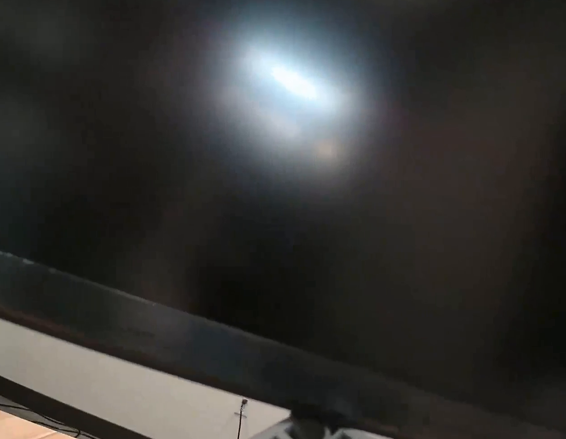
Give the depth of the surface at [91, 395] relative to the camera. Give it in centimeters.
231.0 centimeters

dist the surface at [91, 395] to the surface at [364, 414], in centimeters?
263.4 centimeters

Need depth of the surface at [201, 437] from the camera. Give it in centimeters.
221.9 centimeters

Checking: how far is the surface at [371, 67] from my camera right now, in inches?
4.4 inches

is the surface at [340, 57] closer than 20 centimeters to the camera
yes

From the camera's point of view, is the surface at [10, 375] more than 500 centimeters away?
no

